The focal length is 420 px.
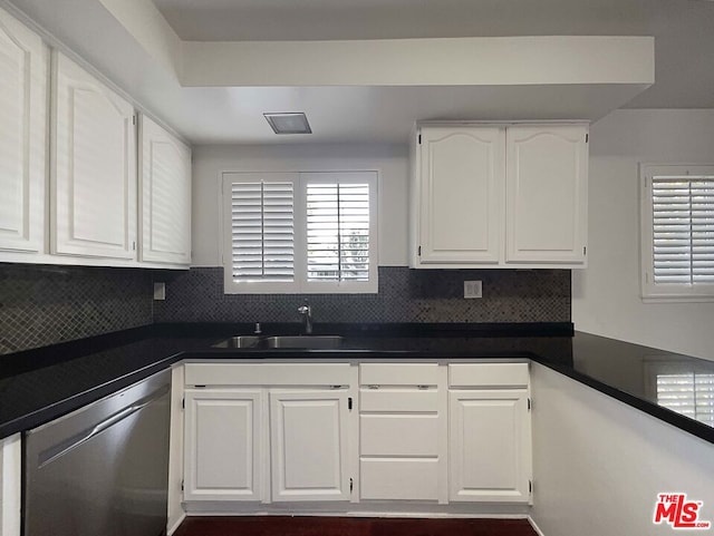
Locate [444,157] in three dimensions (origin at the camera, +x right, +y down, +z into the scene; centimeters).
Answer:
(50, -63, 241)

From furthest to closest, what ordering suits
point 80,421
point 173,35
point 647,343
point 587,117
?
point 647,343
point 587,117
point 173,35
point 80,421

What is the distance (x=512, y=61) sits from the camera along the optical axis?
195cm

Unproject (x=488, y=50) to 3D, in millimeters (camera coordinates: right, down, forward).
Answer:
(603, -1000, 1948)

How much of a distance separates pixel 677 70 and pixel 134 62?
2.77 m

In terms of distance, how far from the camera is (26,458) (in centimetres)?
116

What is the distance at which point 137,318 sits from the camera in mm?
2688

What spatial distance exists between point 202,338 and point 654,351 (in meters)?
2.45

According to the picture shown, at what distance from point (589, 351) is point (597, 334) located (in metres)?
0.90

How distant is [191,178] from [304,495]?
207cm

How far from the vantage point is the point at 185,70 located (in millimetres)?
1950

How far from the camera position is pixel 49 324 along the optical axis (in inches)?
77.6

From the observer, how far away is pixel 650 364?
164cm

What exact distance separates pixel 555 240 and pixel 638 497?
4.78 ft

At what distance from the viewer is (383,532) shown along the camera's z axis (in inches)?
82.7

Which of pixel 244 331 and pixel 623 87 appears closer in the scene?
pixel 623 87

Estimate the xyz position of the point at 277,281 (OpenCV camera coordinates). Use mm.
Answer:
(-533, 90, 2834)

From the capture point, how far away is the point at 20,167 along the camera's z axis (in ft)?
4.60

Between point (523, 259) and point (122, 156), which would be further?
point (523, 259)

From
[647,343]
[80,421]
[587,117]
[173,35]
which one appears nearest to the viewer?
[80,421]

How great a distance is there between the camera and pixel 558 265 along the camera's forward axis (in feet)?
8.04

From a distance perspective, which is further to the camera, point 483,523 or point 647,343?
point 647,343

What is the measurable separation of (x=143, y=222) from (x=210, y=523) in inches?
62.3
